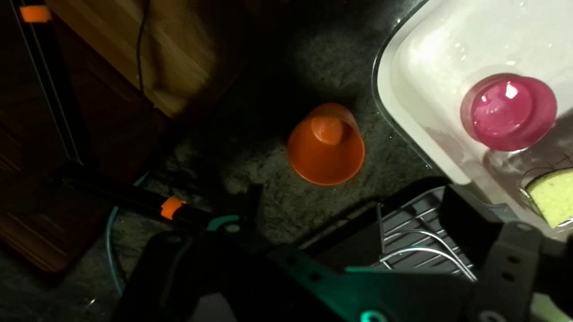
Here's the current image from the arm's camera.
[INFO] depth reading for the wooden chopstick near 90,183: wooden chopstick not found
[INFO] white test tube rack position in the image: not in frame
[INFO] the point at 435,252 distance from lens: 403 mm
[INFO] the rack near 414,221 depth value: 403 mm
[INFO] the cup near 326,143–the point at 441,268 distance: 227 mm
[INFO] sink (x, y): 416,85
